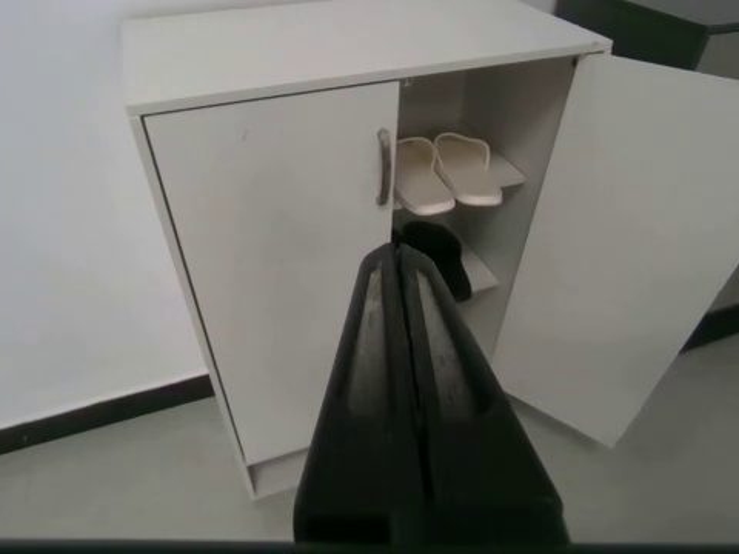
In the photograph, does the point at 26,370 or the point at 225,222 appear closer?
the point at 225,222

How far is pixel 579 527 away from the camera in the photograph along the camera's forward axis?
1009 mm

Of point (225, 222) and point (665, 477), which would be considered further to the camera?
point (665, 477)

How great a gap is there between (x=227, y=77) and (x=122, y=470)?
895 millimetres

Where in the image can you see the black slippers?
(450, 265)

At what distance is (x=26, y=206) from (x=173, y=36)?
1.249 ft

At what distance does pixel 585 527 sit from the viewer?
1019 mm

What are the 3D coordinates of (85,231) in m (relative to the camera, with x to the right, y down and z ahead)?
(-0.468, -0.075, 0.808)

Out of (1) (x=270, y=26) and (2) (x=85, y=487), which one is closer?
(1) (x=270, y=26)

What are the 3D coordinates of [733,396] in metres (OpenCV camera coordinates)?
(0.914, 0.300, 1.264)

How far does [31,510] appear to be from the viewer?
37.91 inches

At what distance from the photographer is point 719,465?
1.141m

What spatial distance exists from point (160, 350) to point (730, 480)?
128.1cm

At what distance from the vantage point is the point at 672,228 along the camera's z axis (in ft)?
2.169

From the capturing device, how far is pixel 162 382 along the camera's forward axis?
1086 millimetres

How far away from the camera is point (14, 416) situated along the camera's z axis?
0.997 metres

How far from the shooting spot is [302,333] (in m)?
0.711

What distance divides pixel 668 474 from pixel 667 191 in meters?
0.779
